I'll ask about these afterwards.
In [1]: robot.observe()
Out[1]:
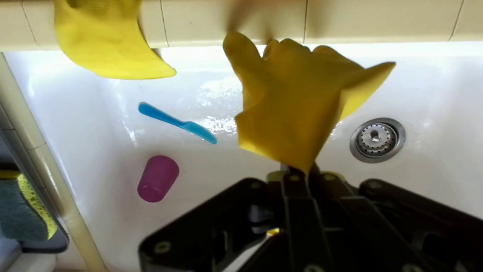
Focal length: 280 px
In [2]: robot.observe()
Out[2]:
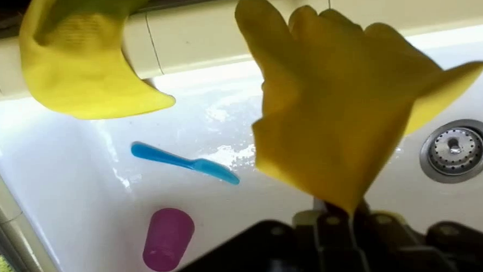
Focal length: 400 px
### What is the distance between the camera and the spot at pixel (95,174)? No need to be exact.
about 62 cm

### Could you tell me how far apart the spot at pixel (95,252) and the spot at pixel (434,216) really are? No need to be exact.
about 55 cm

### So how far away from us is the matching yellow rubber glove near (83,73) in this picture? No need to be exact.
about 37 cm

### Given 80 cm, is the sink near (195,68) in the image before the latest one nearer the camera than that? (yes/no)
yes

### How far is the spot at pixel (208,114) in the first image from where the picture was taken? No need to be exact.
about 57 cm

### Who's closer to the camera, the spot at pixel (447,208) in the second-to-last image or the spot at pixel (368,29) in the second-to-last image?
the spot at pixel (447,208) in the second-to-last image

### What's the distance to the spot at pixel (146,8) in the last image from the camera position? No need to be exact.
about 36 cm

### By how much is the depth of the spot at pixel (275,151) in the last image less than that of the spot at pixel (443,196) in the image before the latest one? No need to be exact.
41 cm

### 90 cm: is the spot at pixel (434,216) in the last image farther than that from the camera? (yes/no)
no

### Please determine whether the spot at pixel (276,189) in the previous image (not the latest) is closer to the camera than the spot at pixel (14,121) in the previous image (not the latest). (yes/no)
yes

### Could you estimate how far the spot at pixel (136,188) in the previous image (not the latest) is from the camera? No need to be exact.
about 66 cm

